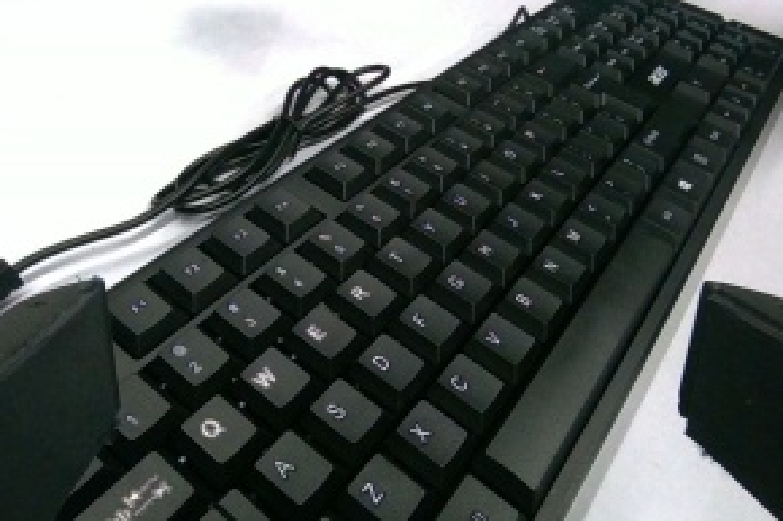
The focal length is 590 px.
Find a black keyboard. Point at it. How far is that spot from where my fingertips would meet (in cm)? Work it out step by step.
Where the fingertips would meet: at (395, 300), depth ≈ 11.4 cm
Black keyboard: at (387, 336), depth ≈ 16.0 cm
Ahead = object depth - fingertip depth = 16.0 - 11.4 = 4.6 cm
Right of the fingertips ≈ 0.2 cm
Down from the fingertips ≈ 1.3 cm
Total distance = √(ahead² + right² + down²) = √(4.6² + 0.2² + 1.3²) = 4.8 cm
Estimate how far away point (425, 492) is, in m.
0.13
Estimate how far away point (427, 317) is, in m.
0.17
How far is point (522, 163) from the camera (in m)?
0.22
